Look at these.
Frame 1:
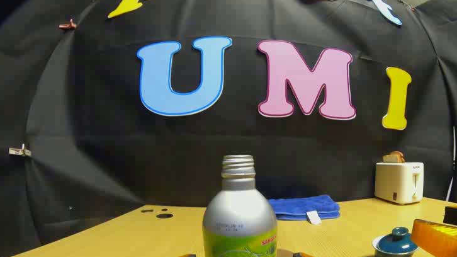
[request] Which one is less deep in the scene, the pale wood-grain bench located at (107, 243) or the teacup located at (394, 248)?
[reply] teacup
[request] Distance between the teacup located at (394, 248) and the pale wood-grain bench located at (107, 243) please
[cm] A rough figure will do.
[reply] 51
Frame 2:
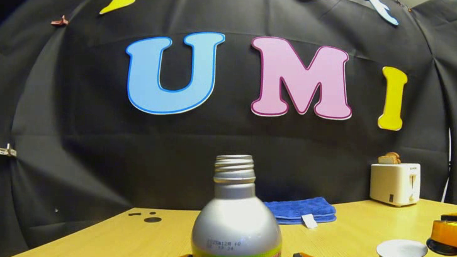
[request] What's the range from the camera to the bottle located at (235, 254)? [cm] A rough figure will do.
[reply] 9
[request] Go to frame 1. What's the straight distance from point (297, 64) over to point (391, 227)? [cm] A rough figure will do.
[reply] 61
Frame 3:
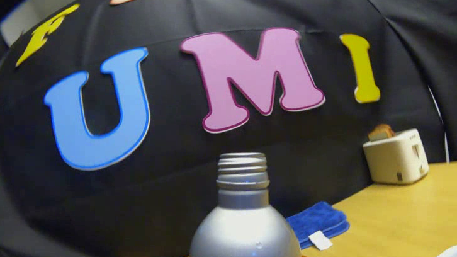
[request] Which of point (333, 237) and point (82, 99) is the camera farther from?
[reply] point (82, 99)
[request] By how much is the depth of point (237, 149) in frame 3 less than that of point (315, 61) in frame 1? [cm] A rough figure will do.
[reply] 14
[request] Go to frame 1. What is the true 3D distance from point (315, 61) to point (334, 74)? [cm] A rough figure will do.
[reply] 8
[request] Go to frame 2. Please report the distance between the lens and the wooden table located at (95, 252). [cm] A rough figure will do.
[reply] 24
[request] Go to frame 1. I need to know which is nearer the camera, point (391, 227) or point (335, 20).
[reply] point (391, 227)
